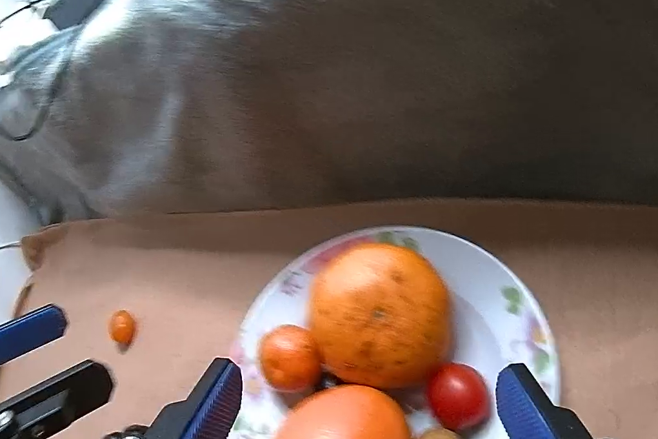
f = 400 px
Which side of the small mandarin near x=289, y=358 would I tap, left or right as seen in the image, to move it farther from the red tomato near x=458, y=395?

Right.

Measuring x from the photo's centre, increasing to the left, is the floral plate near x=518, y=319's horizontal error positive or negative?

Negative.

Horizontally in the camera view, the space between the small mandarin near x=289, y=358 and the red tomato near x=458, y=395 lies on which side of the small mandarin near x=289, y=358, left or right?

Right.

